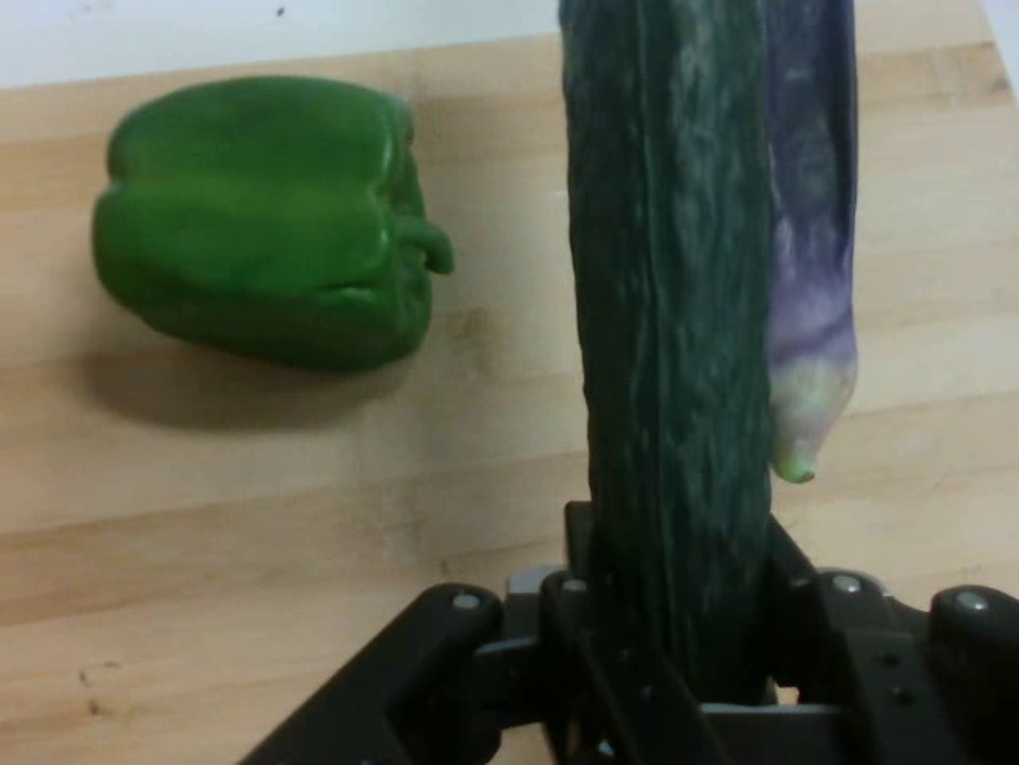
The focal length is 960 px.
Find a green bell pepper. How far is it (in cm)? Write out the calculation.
Pixel: (261, 219)
Edges: (108, 178), (450, 253)
Size in pixels = √((450 - 108)² + (253 - 178)²) = 350 px
Real size ≈ 8.6 cm
Distance = focal length · real size / size in pixels = 960 · 8.6 / 350 = 23.6 cm
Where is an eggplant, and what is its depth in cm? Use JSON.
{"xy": [814, 241], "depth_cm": 25.2}
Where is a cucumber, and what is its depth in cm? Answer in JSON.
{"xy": [669, 319], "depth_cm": 13.5}
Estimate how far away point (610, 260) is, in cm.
13.7
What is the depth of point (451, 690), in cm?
12.6
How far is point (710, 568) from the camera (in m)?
0.141
